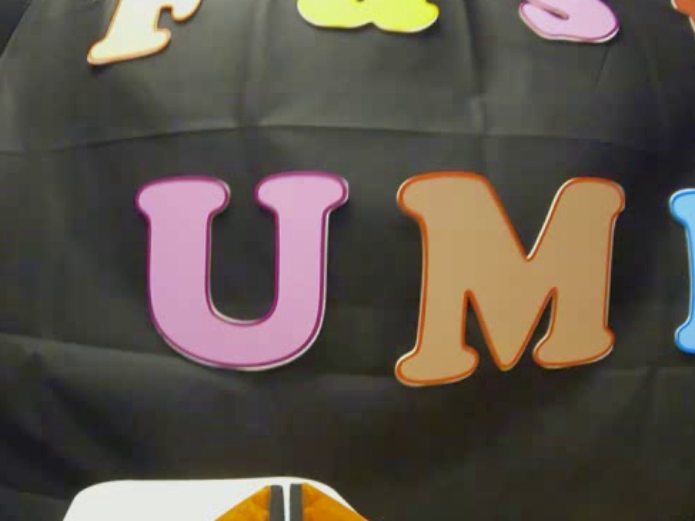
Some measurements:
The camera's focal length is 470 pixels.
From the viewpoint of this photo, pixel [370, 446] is 566 mm away.
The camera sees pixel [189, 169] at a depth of 598 mm.
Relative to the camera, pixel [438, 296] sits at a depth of 544 mm.
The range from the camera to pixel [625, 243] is 535 mm.
